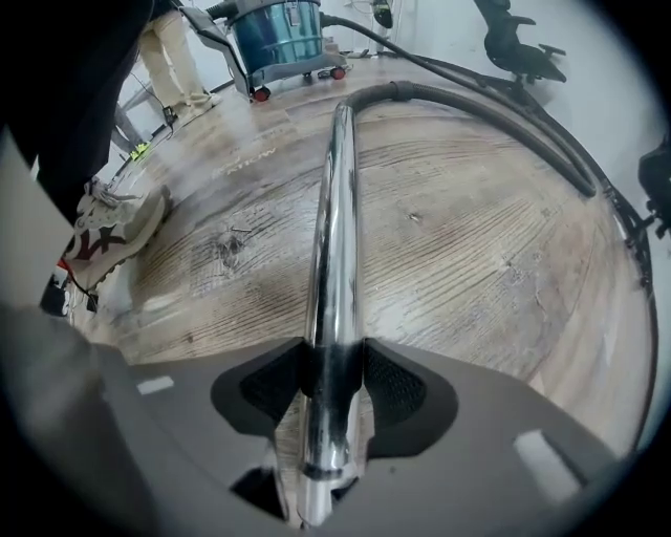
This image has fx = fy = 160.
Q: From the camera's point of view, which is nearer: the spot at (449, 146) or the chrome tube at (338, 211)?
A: chrome tube at (338, 211)
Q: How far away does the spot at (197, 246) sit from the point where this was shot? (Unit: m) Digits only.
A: 0.148
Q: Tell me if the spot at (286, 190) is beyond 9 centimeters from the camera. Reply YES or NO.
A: YES.
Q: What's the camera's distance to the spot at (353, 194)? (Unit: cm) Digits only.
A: 13.9
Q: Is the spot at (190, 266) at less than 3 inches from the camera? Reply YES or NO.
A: NO.
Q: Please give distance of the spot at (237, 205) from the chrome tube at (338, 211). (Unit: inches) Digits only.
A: 4.8
